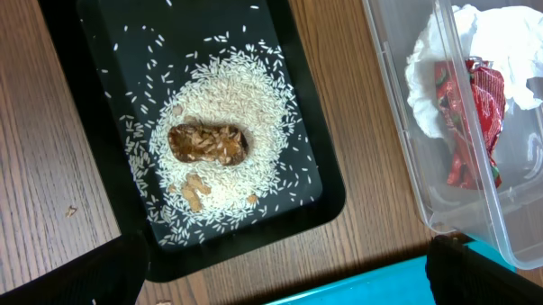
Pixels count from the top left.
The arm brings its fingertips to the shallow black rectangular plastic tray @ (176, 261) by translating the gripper 102 mm left, 141 mm down and 121 mm forward.
